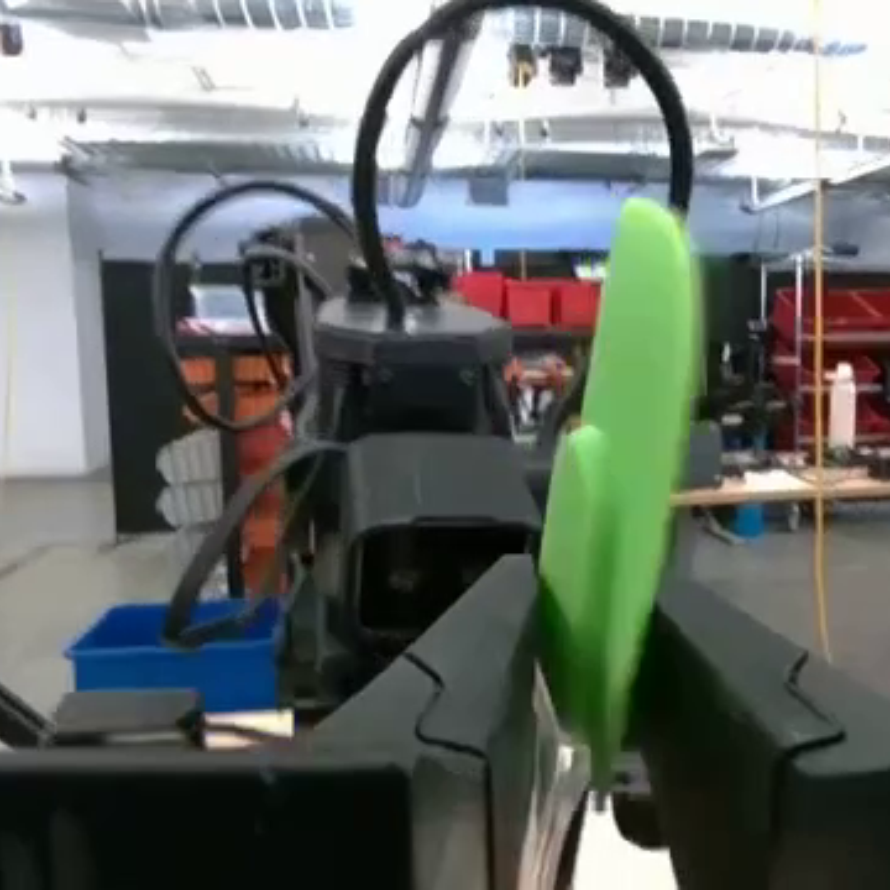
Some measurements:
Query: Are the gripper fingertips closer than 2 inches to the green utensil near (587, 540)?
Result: Yes
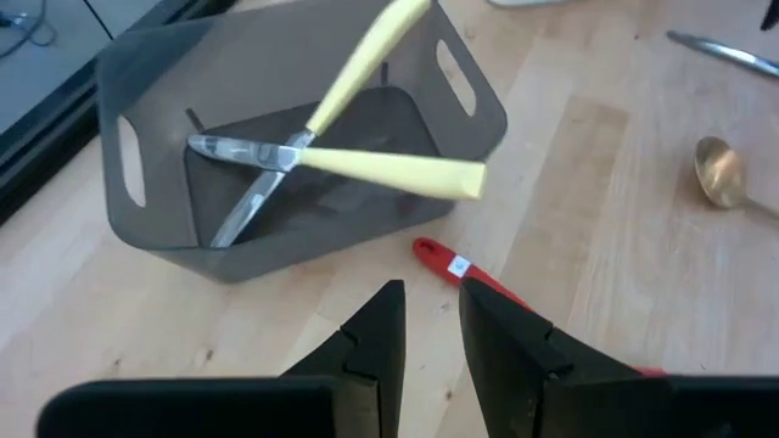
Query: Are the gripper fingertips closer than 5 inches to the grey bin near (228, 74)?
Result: No
